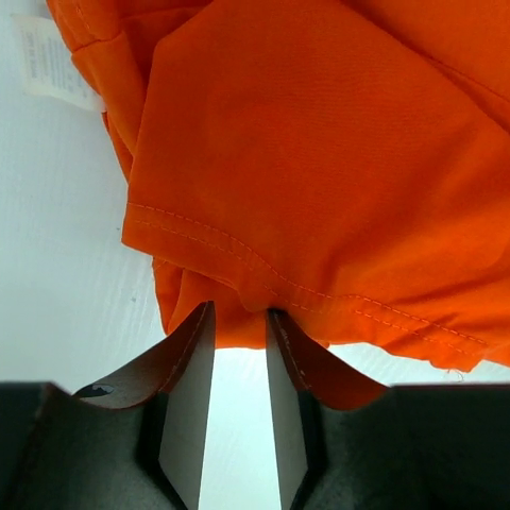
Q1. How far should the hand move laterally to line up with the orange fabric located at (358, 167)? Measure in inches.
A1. 1.6 inches right

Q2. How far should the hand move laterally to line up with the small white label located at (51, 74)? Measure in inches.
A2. 2.4 inches left

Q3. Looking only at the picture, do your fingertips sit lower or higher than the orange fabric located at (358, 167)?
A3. Lower

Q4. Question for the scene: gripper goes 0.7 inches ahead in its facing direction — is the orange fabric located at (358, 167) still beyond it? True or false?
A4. True

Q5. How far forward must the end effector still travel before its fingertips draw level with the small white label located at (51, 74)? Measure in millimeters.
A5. 61 millimeters

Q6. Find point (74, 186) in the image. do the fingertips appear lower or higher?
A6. Lower

